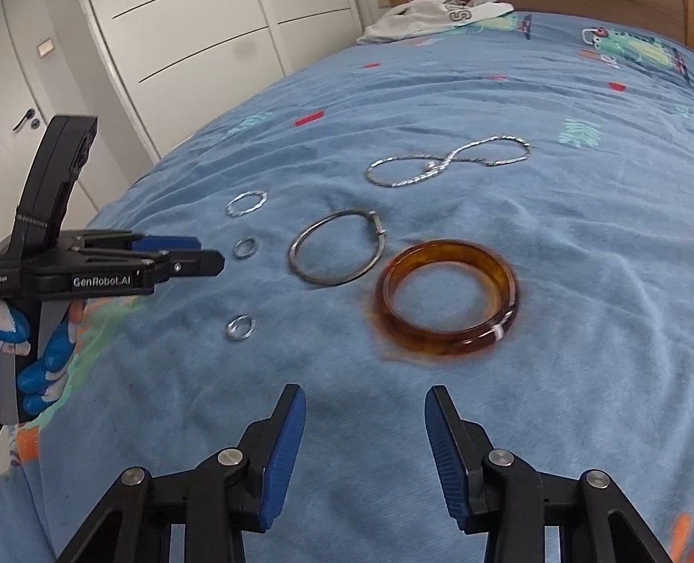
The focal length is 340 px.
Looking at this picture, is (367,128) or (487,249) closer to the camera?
(487,249)

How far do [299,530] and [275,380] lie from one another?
0.080 meters

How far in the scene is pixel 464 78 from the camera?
1.482 feet

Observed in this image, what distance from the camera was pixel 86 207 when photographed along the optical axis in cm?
127.0

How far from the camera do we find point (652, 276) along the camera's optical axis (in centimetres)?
14.2

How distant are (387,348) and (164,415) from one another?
149 mm

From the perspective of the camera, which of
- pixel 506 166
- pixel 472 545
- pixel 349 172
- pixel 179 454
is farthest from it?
pixel 349 172

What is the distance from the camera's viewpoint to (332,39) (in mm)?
1454

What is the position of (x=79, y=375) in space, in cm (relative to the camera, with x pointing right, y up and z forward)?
(-26.0, -8.3, 23.8)

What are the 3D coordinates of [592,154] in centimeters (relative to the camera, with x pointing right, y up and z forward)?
(23.2, 12.9, 24.2)

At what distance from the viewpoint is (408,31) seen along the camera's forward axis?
0.988 m

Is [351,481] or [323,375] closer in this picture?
[351,481]

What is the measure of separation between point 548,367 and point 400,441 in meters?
0.075

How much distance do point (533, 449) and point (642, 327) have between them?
3.62 inches

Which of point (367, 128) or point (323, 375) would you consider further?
point (367, 128)

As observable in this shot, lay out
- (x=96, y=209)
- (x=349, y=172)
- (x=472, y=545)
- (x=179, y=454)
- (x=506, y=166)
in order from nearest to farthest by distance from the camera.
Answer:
(x=472, y=545)
(x=179, y=454)
(x=506, y=166)
(x=349, y=172)
(x=96, y=209)

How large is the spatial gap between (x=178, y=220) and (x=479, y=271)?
316mm

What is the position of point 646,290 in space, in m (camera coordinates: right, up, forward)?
(0.171, -0.001, 0.136)

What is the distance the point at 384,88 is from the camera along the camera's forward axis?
1.608ft

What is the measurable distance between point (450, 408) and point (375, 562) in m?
0.073

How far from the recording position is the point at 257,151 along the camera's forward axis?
0.394 meters

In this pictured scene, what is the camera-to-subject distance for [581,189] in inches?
8.19

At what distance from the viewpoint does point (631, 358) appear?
0.116m
